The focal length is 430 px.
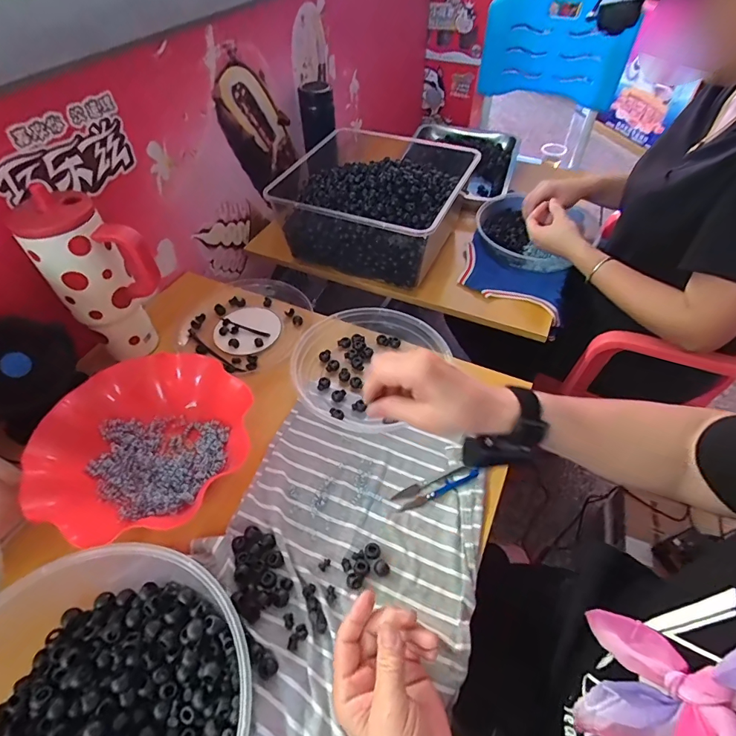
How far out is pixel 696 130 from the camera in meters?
0.648

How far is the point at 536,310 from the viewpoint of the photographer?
2.391ft

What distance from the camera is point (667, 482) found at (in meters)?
0.392

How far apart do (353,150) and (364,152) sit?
0.98 inches

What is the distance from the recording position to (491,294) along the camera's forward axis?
2.458 ft

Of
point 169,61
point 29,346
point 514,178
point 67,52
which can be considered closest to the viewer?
point 29,346

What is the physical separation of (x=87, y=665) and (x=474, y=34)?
1.726 m

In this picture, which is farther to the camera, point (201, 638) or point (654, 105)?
point (654, 105)

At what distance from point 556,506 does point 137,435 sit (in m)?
0.908

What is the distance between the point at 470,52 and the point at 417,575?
1574 mm

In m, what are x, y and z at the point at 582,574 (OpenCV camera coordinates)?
(0.253, 0.243, 0.501)

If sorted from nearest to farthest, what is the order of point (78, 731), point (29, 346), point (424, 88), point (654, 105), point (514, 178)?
point (78, 731)
point (29, 346)
point (514, 178)
point (424, 88)
point (654, 105)

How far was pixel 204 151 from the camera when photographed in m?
0.698

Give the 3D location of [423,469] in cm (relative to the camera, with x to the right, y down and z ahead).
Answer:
(6.4, 11.7, 48.9)

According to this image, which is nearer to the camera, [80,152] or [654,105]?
[80,152]

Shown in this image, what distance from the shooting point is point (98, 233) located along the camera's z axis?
0.476 m

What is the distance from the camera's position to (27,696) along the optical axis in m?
0.328

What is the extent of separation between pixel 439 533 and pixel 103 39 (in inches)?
38.95

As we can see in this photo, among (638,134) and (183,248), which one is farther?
(638,134)

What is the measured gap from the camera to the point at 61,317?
547 millimetres

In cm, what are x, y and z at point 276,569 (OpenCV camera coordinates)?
(-8.9, 19.7, 41.6)

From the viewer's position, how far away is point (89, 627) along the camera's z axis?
1.145ft

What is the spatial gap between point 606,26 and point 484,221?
357 mm
